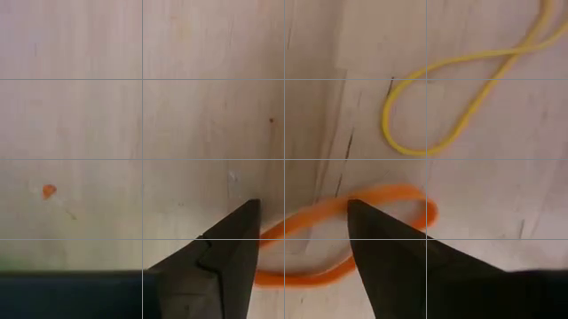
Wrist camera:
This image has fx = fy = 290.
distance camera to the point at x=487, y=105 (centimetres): 10.1
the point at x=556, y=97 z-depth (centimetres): 10.1
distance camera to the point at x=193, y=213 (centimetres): 10.7
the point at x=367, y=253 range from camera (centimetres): 9.0
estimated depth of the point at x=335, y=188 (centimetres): 10.6
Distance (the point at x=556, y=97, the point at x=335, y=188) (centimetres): 8.4
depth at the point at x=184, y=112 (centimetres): 9.7
